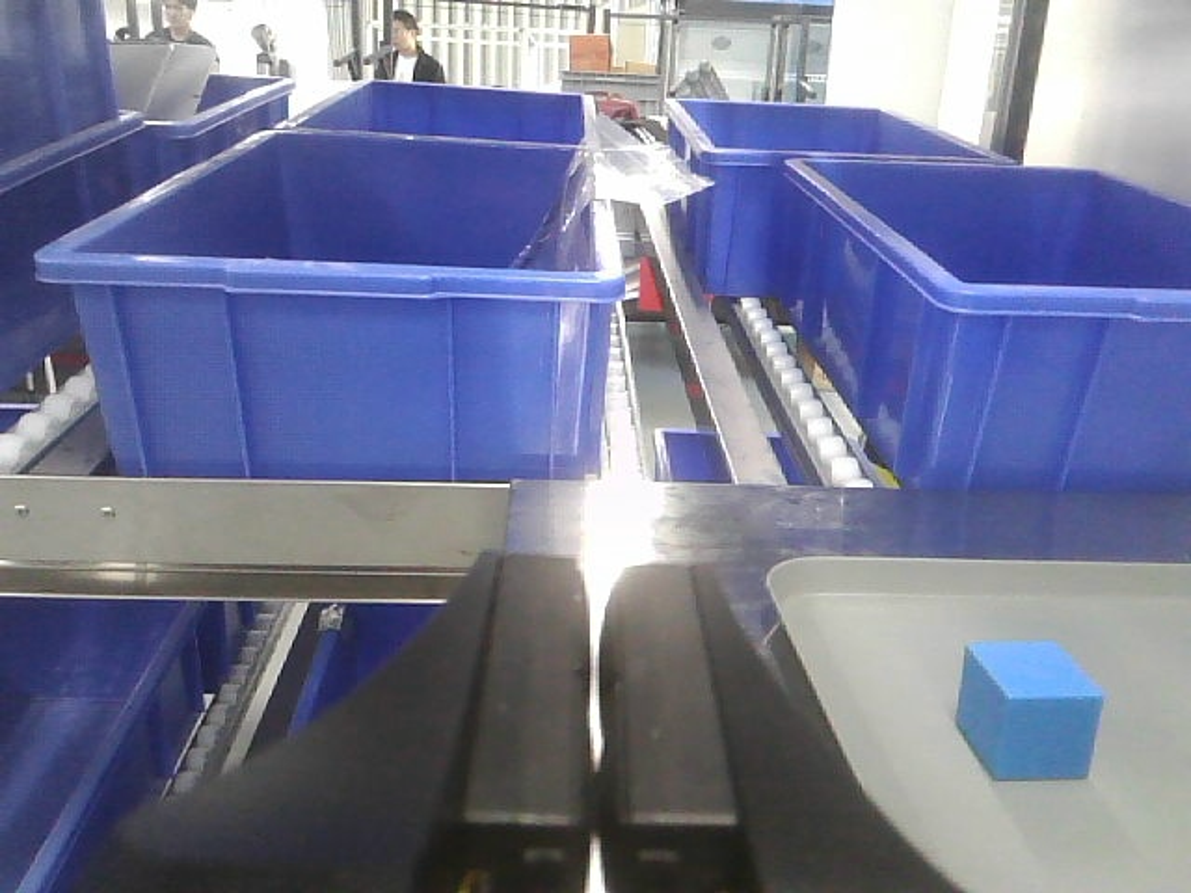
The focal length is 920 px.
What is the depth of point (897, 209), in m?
0.97
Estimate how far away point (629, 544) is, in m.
0.51
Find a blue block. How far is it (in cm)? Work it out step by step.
Pixel: (1028, 715)
Edge pixels: (1030, 642), (1030, 778)
Size in the image = 778 - 642 = 136 px
True size ≈ 4.8 cm
Distance = focal length · true size / size in the image = 920 · 4.8 / 136 = 32.5 cm
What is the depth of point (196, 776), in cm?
106.8
